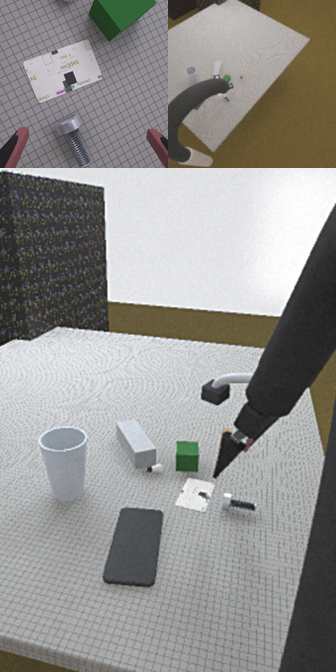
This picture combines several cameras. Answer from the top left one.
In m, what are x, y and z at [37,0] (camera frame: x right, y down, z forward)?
(-0.058, -0.104, 0.199)

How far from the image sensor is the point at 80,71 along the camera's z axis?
8.01 inches

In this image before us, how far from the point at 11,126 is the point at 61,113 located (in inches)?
2.36

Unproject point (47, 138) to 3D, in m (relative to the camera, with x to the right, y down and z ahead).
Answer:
(-0.044, 0.066, 0.195)

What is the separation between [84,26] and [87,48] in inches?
1.11

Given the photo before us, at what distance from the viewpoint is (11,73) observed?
0.627ft

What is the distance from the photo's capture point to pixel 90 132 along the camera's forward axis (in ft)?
0.67

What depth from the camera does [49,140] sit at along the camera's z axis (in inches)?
7.69

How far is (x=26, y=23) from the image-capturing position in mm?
196

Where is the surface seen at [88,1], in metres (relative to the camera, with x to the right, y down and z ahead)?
(0.005, -0.105, 0.209)

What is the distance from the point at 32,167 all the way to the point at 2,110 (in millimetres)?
77

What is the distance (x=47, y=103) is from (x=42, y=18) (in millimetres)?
105

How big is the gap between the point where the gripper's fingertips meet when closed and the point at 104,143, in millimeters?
102

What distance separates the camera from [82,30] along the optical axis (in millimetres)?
207

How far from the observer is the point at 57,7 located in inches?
7.98

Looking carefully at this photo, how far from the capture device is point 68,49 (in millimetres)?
202

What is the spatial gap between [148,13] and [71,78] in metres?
0.14

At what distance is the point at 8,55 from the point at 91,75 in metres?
0.10

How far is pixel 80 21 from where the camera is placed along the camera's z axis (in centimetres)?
20.6
